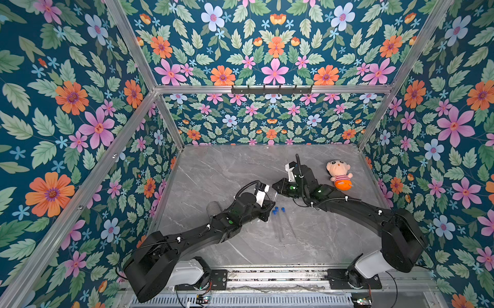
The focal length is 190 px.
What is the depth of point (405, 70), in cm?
87.0
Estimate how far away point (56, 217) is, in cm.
51.5
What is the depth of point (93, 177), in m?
0.601
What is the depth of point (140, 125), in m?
0.884
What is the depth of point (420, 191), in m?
0.825
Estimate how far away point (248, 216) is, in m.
0.685
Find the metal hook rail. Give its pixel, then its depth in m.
(248, 90), 0.939 m
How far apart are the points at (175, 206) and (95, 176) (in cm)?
41.4
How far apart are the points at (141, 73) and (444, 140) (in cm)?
129.4
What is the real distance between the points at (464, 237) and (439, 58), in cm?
66.2
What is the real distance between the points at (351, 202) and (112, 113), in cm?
89.6
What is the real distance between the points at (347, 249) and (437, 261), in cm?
32.8
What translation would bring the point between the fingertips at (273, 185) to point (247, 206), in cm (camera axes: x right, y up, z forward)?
-10.1, -4.2, -21.6
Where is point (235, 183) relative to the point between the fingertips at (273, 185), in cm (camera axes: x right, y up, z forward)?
-19.8, -1.3, 20.4
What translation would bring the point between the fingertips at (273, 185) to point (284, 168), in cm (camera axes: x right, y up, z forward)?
8.1, 6.9, 26.6
